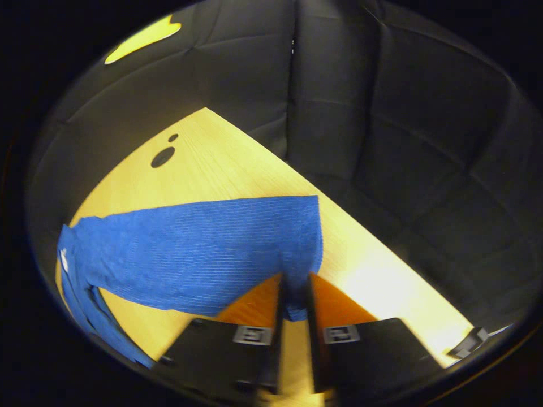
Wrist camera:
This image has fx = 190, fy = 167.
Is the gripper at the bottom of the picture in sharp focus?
No, it looks blurry.
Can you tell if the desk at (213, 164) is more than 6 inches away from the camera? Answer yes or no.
yes
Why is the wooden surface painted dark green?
It isn't; it's a light, yellowish wood colour.
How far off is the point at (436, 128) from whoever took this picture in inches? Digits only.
11.0
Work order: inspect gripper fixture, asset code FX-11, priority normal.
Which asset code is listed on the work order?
The work order lists asset code FX-11.
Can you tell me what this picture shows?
A wide-angle view past a gripper shows a blue piece of fabric lying on a light wooden surface, with dark cloth hanging behind it.
